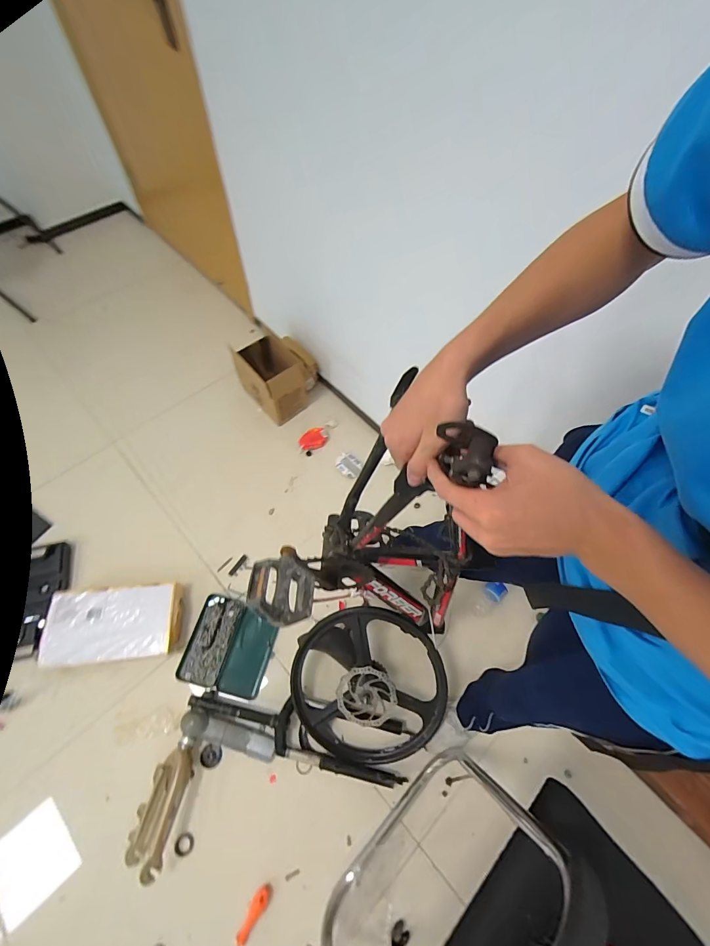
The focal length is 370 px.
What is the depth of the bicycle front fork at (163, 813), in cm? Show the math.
Edges: (188, 742), (141, 884)
Physical span ~ 36.6 cm
Span in pixels = sqrt((188 - 141)**2 + (884 - 742)**2) = 150 px
Depth = focal length * physical span / span in pixels = 370 * 36.6 / 150 = 90.3 cm
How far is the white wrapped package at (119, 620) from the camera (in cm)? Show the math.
Edges: (41, 633), (181, 622)
Physical span ~ 41.0 cm
Span in pixels = sqrt((181 - 41)**2 + (633 - 622)**2) = 140 px
Depth = focal length * physical span / span in pixels = 370 * 41.0 / 140 = 108.4 cm
